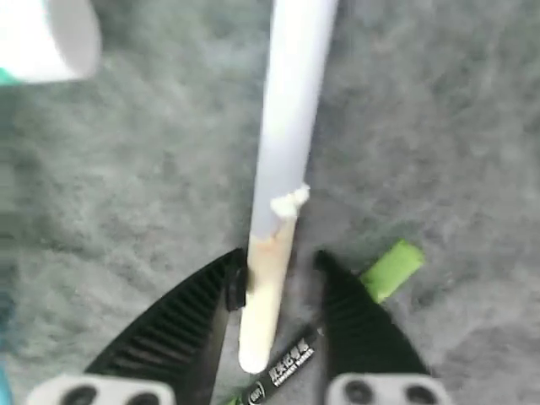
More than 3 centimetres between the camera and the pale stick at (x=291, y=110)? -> yes
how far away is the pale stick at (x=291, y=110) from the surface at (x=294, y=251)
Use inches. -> 1.9 inches
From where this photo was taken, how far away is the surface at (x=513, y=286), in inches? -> 4.6 inches
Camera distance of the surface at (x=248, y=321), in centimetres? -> 12.5 centimetres
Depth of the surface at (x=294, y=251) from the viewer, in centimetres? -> 11.3 centimetres
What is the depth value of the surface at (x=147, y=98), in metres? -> 0.091 metres
